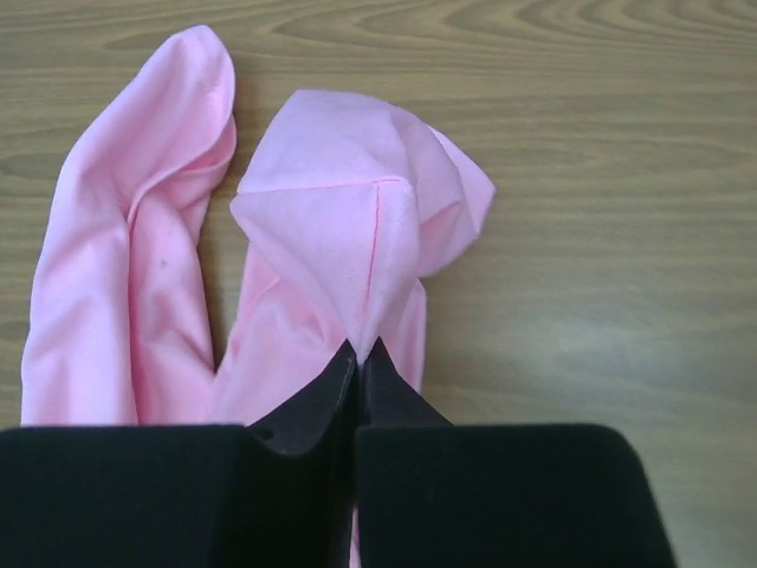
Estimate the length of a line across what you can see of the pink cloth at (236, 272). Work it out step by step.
True span ≈ 17.6 cm
Edge pixels: (54, 201), (424, 346)
Span in pixels = √((424 − 54)² + (346 − 201)²) = 397 px
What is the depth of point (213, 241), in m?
0.24
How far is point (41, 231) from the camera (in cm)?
25.0
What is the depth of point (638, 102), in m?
0.22
